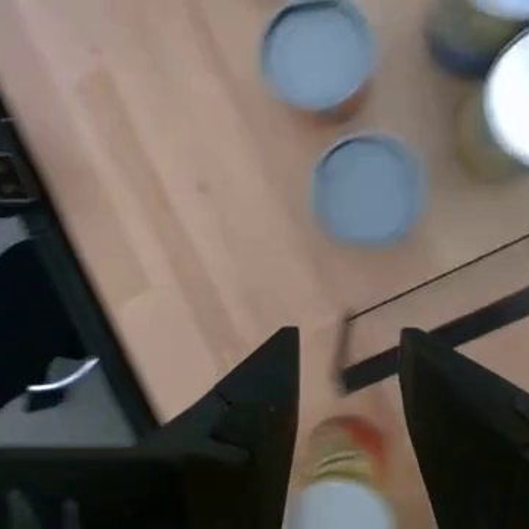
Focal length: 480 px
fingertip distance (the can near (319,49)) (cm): 20.9
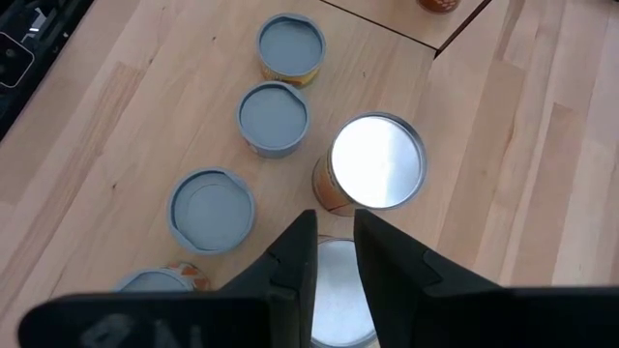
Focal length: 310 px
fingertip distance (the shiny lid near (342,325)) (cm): 11.1
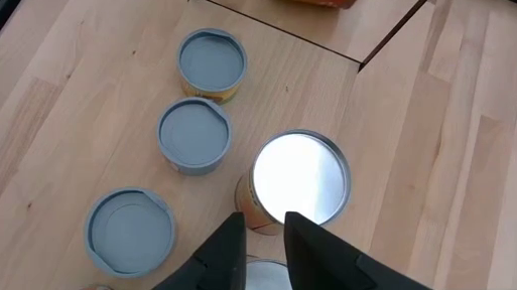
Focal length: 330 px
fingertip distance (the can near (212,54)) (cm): 23.7
